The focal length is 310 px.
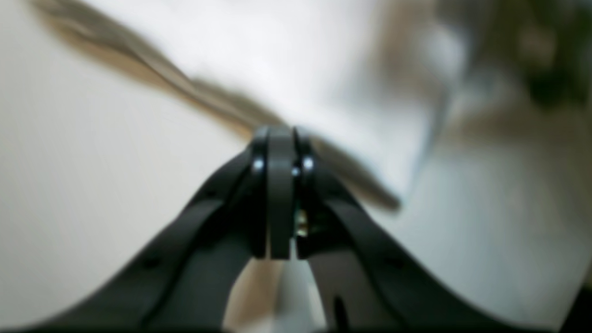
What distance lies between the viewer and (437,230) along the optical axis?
0.571 feet

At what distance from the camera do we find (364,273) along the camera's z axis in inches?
2.54

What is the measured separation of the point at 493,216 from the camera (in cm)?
17.1

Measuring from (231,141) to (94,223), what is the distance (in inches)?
3.60

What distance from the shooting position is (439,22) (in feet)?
0.525

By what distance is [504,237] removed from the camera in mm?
170

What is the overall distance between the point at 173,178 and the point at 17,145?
0.341 ft

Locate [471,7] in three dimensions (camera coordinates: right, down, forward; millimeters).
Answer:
(87, -79, 159)

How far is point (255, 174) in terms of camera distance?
0.097 meters

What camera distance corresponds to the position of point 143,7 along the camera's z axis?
0.166 meters

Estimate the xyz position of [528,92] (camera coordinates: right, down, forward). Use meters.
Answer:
(0.120, -0.039, 0.167)

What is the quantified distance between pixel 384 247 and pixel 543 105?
0.152m

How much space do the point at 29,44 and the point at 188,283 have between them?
20.7 cm

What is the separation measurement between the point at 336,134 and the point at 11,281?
213 millimetres

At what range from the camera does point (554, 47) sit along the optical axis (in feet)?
0.537

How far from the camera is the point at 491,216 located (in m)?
0.171

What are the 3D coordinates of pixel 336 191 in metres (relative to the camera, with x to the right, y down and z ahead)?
(0.011, 0.007, 0.091)

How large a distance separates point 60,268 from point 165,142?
98 mm
